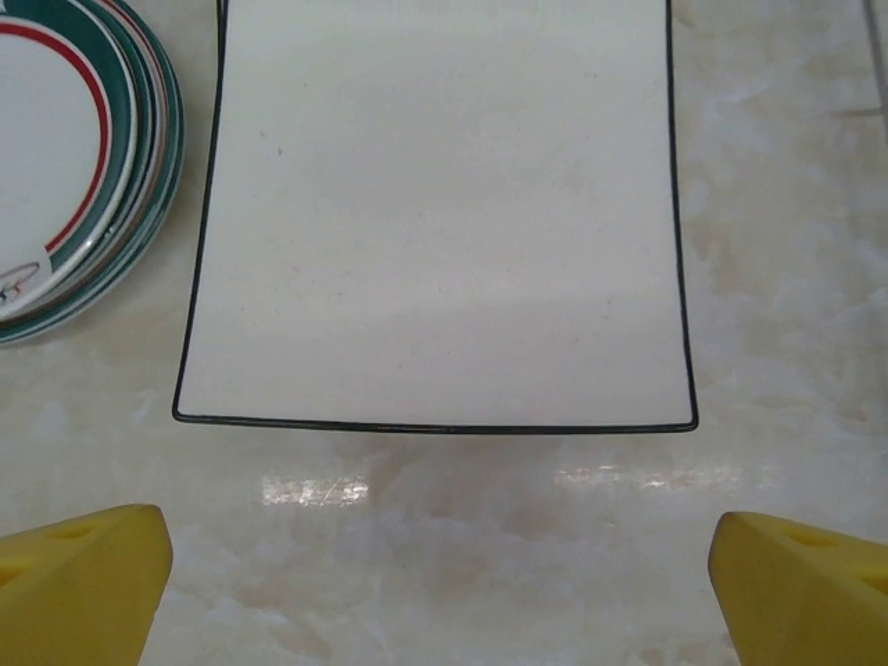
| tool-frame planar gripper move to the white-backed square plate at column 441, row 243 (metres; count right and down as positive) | 0.001, -0.002 |
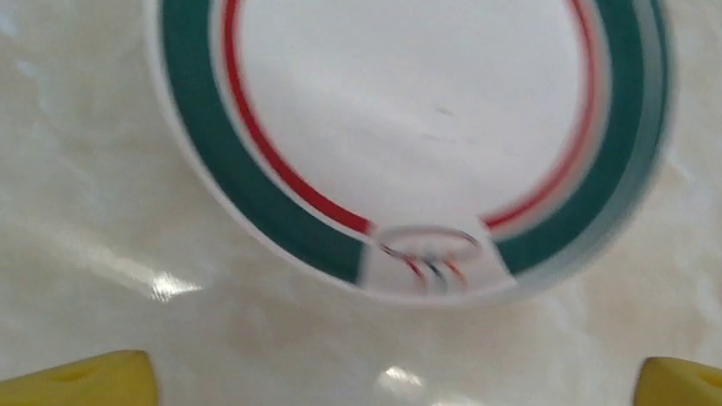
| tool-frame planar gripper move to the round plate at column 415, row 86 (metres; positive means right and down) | 0.007, -0.030 |
